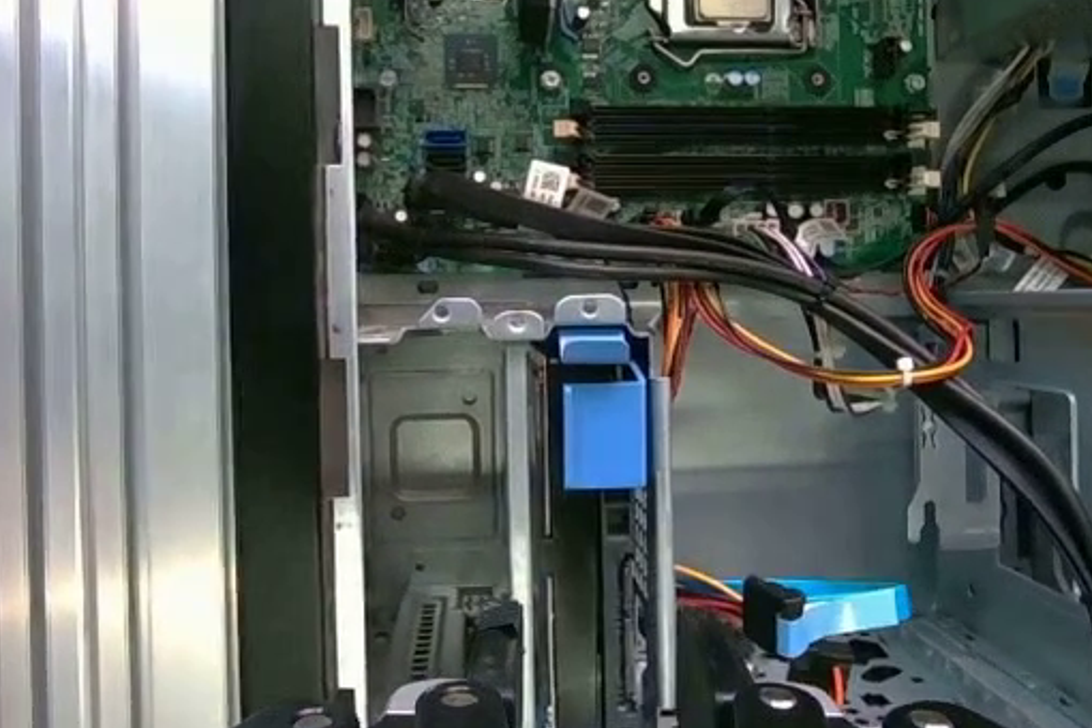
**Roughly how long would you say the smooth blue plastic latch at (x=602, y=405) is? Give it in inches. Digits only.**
1.6

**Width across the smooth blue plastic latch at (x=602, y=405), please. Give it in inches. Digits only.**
0.8

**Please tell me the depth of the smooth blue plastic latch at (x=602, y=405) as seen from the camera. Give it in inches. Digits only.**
8.2

